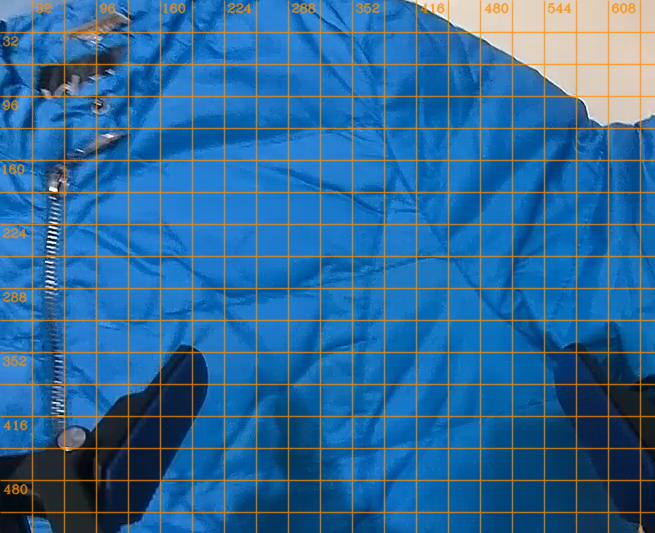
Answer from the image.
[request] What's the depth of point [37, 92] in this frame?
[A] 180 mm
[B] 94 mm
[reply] [A] 180 mm
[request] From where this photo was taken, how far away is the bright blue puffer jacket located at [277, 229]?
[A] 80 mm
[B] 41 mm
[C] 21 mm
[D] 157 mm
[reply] [D] 157 mm
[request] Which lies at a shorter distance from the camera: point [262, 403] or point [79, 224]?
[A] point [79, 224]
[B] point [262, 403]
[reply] [B] point [262, 403]
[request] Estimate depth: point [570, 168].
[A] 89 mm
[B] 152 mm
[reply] [B] 152 mm
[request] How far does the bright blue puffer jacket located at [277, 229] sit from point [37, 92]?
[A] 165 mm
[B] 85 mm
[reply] [A] 165 mm
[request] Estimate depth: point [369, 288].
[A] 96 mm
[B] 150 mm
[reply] [B] 150 mm
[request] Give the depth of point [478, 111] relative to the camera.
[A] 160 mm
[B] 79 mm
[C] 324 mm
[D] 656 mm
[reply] [A] 160 mm
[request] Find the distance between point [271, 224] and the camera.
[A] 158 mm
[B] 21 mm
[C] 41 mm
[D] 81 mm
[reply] [A] 158 mm
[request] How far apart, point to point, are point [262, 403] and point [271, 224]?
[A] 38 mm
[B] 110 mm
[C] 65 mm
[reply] [C] 65 mm
